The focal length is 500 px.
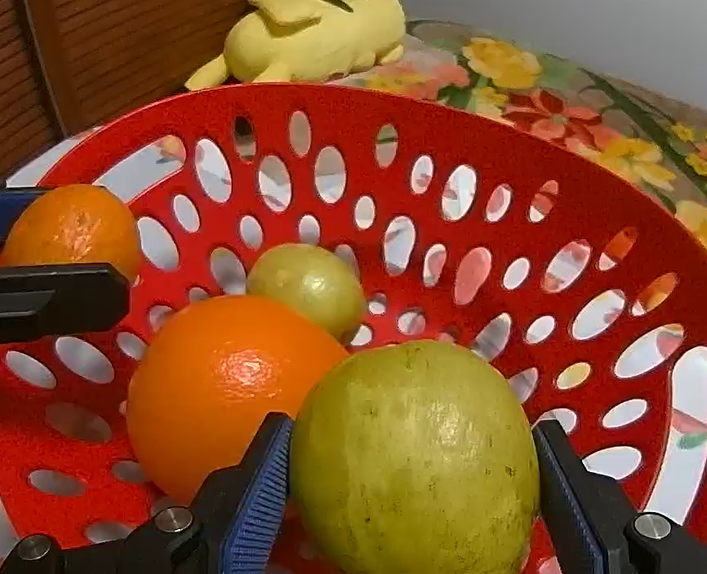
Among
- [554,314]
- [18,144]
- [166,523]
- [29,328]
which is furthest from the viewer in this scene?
[18,144]

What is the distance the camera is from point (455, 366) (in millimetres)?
101

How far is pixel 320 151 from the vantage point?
0.780 ft

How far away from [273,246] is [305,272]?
0.026m

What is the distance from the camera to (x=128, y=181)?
0.340m

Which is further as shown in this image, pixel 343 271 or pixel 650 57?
pixel 650 57

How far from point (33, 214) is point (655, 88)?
201.6cm

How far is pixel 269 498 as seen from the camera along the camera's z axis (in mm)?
97

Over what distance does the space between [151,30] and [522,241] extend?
32.85 inches

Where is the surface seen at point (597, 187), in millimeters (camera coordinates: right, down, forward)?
(96, -40, 182)

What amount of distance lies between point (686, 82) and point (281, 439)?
1.981 m

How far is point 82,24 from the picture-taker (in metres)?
0.650

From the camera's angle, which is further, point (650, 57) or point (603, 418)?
point (650, 57)

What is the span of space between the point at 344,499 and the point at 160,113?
18.0 centimetres

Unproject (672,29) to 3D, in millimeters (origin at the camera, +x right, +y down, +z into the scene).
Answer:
(1107, -940, 1360)

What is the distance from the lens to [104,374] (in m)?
0.179

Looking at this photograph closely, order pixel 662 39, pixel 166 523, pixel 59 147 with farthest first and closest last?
pixel 662 39 → pixel 59 147 → pixel 166 523

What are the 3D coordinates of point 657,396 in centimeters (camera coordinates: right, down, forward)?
(9.4, 3.4, 13.4)

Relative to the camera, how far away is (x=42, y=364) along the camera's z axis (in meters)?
0.151

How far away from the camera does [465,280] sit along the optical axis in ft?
0.768

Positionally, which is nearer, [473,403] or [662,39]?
[473,403]

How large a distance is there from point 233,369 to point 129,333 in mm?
81

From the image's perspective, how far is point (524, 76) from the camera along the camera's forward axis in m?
1.026
